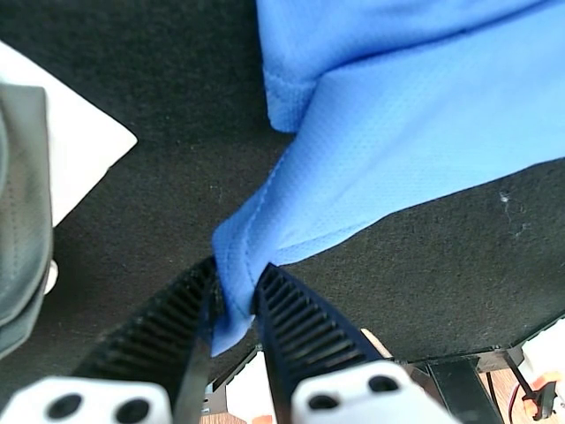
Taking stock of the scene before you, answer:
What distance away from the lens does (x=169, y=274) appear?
0.207 m

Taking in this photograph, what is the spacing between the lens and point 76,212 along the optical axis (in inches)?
6.87

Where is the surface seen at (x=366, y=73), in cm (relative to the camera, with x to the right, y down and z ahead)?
(2.9, -4.1, 12.4)

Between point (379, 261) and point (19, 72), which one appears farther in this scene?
point (379, 261)

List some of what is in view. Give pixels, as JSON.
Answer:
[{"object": "blue shirt", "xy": [397, 141]}]

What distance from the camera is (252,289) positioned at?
0.391ft

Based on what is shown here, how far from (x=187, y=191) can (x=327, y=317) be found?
10.0 centimetres

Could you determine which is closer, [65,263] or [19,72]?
[19,72]

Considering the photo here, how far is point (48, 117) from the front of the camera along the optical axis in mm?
140

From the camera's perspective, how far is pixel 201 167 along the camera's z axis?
17.0 centimetres

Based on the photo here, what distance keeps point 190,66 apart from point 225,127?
27 mm

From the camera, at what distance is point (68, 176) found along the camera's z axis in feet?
0.514

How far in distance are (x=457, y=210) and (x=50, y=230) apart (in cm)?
19.6

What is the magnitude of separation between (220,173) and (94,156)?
50 millimetres

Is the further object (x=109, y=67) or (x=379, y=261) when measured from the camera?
(x=379, y=261)

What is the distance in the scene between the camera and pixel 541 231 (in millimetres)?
241

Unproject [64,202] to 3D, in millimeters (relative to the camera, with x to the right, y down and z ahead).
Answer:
(-85, -2, 165)

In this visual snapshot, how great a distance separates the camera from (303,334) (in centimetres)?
9.4
